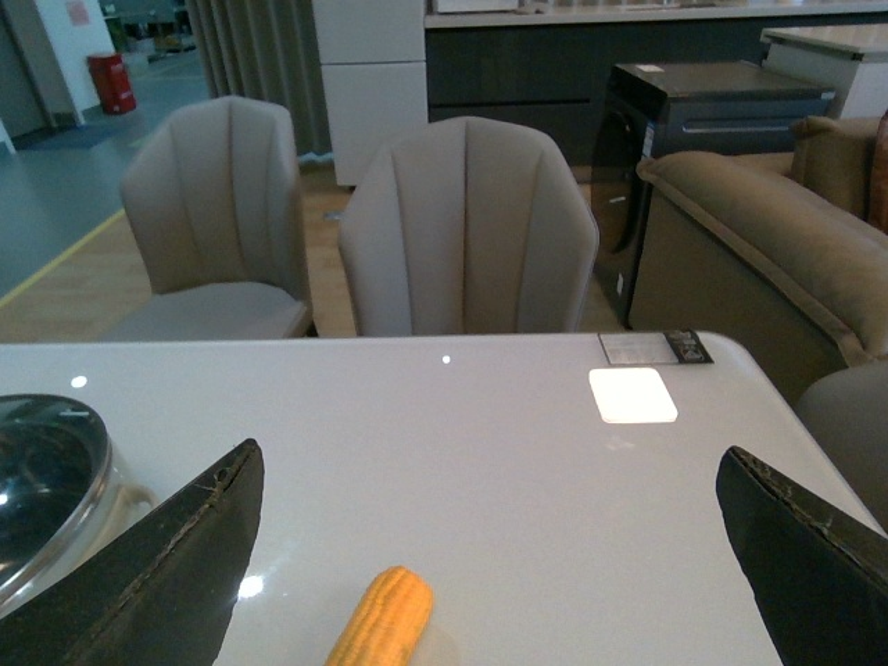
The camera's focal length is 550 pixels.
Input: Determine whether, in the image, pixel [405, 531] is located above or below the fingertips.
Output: In the image, pixel [405, 531] is below the fingertips.
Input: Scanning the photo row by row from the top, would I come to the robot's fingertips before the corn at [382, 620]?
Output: Yes.
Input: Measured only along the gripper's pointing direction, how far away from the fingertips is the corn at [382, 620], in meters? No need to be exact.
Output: Close to 0.15 meters.
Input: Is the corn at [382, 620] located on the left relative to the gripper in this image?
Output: Yes
